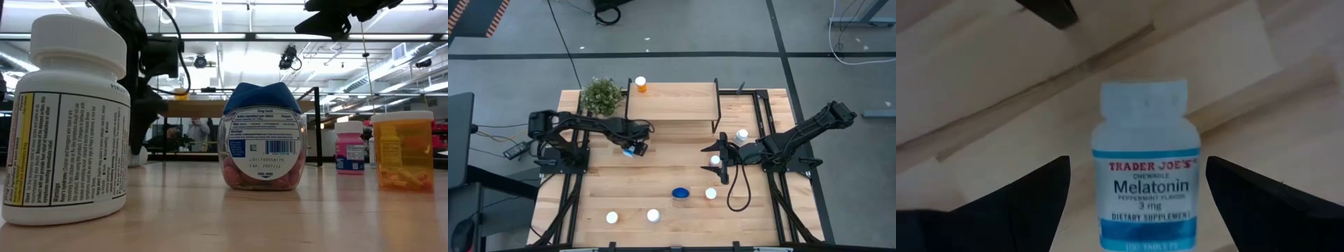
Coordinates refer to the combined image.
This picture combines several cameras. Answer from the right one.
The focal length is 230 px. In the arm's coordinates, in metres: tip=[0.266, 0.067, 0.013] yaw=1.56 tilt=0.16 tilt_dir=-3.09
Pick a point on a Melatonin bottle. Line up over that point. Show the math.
Melatonin bottle: pixel (1145, 164)
Spot straight below the gripper: (1142, 167)
Error right in the picture ≈ 0.000 m
Error up in the picture ≈ 0.007 m
Picture right, in the arm's axes = (cos(yaw), sin(yaw)) = (cos(1.56), sin(1.56)) = (0.011, 1.000)
Picture up, in the arm's axes = (-sin(yaw), cos(yaw)) = (-1.000, 0.011)
Move = error right × picture right + error up × picture up = 0.000 × (0.011, 1.000) + 0.007 × (-1.000, 0.011) = (-0.007, 0.000) m
Goal = tip + move = (0.266, 0.067) + (-0.007, 0.000) = (0.259, 0.067) m
Length of the move = √((-0.007)² + 0.000²) = 0.007 m
Lined up already (within 0.02 m)? 0.007 < 0.02, so yes
